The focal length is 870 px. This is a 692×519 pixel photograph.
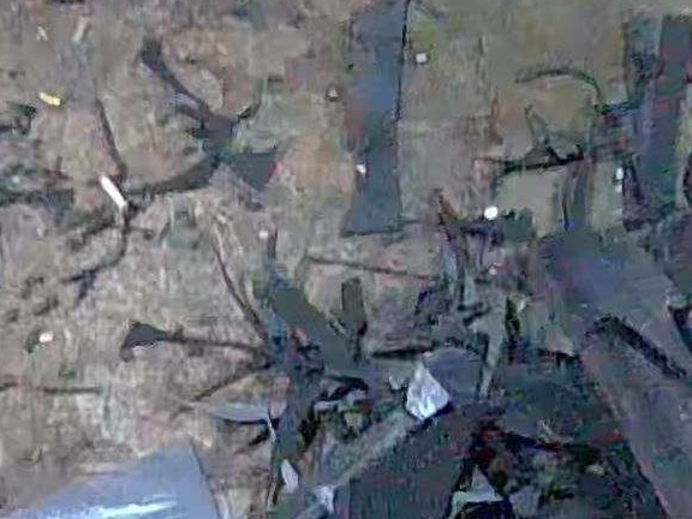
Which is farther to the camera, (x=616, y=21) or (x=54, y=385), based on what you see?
(x=616, y=21)

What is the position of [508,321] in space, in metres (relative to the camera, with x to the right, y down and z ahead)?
(0.118, 0.045, 0.632)

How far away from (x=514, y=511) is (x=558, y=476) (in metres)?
0.035

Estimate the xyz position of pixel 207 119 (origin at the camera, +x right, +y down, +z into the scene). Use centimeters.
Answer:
(-12.7, -12.8, 80.1)

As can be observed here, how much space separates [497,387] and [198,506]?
0.225 meters

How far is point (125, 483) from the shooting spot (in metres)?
0.626

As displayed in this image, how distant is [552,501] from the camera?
530 mm

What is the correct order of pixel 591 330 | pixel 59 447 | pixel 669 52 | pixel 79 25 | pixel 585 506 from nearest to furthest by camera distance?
pixel 585 506 → pixel 591 330 → pixel 59 447 → pixel 669 52 → pixel 79 25

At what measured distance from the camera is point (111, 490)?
2.044 ft

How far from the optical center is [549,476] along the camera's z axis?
21.24 inches

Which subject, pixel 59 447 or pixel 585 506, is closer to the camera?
pixel 585 506

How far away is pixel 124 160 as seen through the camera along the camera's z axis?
0.793 meters

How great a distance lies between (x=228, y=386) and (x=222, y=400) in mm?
12

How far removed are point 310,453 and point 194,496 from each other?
0.295ft

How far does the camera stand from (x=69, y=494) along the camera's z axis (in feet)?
2.069

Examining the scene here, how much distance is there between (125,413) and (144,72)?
34.8 cm

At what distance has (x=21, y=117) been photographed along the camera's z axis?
838 mm

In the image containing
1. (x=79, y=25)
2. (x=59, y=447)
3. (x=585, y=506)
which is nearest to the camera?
(x=585, y=506)

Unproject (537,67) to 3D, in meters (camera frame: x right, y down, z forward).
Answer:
(0.164, -0.164, 0.755)

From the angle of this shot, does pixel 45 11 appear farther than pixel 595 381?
Yes

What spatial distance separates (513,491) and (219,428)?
220mm

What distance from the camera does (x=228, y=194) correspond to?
2.476 feet

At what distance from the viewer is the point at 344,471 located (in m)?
0.583
